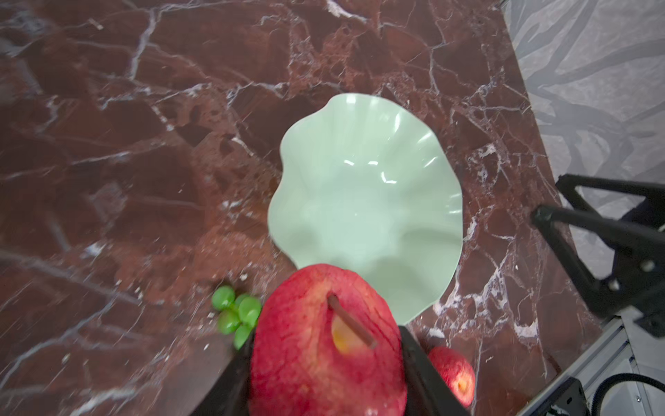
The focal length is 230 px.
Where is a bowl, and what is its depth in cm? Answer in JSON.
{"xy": [365, 208], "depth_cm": 29.9}
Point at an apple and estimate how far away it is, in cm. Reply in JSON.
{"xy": [319, 371], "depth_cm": 6.6}
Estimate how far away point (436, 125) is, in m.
0.38
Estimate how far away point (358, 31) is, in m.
0.35
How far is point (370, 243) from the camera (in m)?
0.29
